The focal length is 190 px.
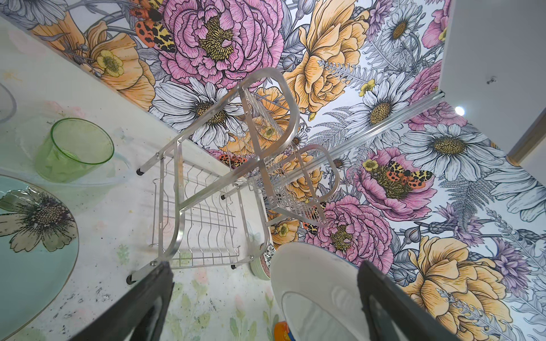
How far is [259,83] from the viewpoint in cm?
64.5

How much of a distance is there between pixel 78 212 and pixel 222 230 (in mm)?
382

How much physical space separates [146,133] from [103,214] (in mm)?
251

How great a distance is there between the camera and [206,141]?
2.553 ft

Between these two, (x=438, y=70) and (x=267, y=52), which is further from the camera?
(x=438, y=70)

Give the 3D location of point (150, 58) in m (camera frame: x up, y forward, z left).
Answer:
(0.267, 0.520, 0.313)

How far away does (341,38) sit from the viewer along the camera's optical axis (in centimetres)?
59.7

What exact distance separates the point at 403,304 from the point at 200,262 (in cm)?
54.2

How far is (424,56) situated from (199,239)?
38.91 inches

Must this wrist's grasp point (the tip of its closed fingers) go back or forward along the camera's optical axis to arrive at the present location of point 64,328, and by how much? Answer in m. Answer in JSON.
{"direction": "forward", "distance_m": 0.178}

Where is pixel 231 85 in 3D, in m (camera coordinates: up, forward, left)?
(0.240, 0.627, 0.115)

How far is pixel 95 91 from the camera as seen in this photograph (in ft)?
1.566

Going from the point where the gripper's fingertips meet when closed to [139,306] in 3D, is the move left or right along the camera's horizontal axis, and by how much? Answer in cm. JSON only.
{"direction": "left", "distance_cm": 4.4}

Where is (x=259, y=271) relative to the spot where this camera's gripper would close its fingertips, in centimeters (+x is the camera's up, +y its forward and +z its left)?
(-29.2, 56.1, 2.3)

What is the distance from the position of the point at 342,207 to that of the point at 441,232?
34.5 centimetres

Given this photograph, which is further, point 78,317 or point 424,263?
point 424,263

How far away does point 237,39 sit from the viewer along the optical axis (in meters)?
0.534

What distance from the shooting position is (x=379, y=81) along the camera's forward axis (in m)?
0.751

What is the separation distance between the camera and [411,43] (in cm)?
66.6

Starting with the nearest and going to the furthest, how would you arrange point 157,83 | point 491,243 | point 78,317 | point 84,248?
point 78,317, point 84,248, point 157,83, point 491,243

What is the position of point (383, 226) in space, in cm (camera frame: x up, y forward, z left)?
(-23.8, 77.9, -47.8)

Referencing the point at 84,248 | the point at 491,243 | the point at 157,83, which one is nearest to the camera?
the point at 84,248

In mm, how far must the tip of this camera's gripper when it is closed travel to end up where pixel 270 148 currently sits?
203

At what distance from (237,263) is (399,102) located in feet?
3.039

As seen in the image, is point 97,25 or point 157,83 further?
point 157,83

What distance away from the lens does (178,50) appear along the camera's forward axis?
20.43 inches

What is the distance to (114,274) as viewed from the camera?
0.348m
